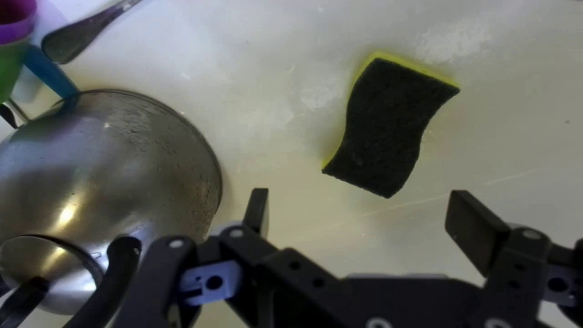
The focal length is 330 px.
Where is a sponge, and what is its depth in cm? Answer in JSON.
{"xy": [399, 94], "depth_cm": 25.8}
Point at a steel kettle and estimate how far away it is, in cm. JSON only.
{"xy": [110, 172], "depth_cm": 24.7}
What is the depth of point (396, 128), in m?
0.273
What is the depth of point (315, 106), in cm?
29.1
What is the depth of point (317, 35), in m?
0.257
